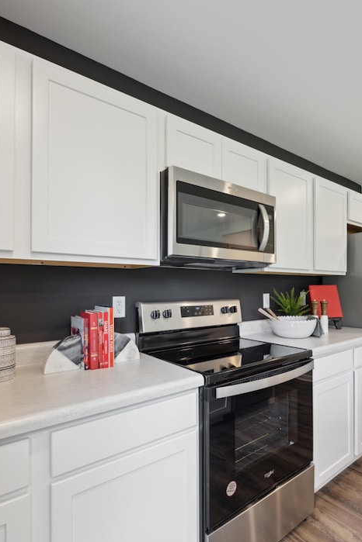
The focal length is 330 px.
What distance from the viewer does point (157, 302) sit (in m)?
1.89

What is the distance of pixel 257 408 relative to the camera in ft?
4.74

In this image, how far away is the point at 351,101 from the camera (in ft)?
6.93

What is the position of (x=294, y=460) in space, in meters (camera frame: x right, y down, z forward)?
(0.59, 0.98, 1.60)

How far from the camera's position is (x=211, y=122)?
2353 millimetres

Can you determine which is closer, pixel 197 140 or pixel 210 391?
pixel 210 391

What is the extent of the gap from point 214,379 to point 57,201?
0.94 metres

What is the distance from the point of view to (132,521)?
1086 mm

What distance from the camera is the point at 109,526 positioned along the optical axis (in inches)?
40.9

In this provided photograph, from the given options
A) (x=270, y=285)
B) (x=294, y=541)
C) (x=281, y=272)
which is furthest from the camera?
(x=270, y=285)

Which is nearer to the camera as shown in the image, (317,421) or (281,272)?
(317,421)

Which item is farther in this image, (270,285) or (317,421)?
(270,285)

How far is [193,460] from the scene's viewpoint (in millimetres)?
1250

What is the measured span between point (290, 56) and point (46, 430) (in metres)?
1.99

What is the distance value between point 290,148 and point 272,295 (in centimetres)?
125

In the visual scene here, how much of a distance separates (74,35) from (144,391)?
65.7 inches

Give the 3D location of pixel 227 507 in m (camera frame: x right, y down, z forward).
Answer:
(0.20, 0.99, 1.30)

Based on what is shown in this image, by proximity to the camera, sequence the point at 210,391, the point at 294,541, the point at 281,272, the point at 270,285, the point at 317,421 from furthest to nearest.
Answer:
the point at 270,285 → the point at 281,272 → the point at 317,421 → the point at 294,541 → the point at 210,391

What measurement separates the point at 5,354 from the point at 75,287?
50cm

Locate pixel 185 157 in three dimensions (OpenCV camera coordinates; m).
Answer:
(0.03, -0.58, 1.76)

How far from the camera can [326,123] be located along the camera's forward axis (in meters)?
2.39

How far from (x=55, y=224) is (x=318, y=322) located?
1.79m

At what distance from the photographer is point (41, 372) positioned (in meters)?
1.42
